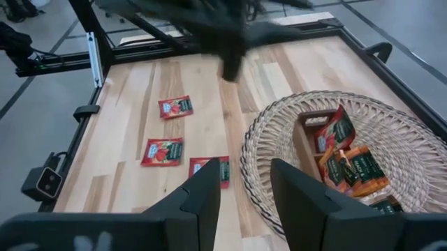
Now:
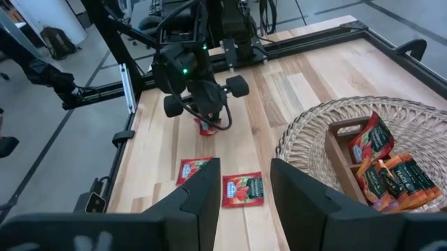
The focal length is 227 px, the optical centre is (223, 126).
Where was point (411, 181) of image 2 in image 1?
[365, 171]
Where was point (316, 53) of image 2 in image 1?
[293, 45]
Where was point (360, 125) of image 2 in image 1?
[326, 117]
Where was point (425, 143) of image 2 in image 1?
[381, 138]
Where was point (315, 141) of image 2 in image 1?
[284, 129]
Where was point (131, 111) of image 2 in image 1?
[97, 85]
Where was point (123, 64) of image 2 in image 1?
[91, 33]
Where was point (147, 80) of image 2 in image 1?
[118, 54]
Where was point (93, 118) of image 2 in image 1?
[55, 92]
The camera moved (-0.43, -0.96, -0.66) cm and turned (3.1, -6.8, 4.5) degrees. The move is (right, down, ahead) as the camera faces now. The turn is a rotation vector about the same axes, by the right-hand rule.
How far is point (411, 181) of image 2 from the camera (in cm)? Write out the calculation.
Same point in image 1: (365, 171)
Lens distortion: small
Without the rotation = (365, 171) rotated by (-3.1, 6.8, -4.5) degrees = (412, 175)
Shift in y = 175 - 181 = -6 px, too small to triangulate
Depth by eye ≈ 29.4 cm
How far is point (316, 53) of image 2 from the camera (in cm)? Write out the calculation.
Same point in image 1: (293, 45)
Lens distortion: small
Without the rotation = (293, 45) rotated by (-3.1, 6.8, -4.5) degrees = (316, 49)
Shift in y = 49 - 53 = -4 px, too small to triangulate
Depth by eye ≈ 68.8 cm
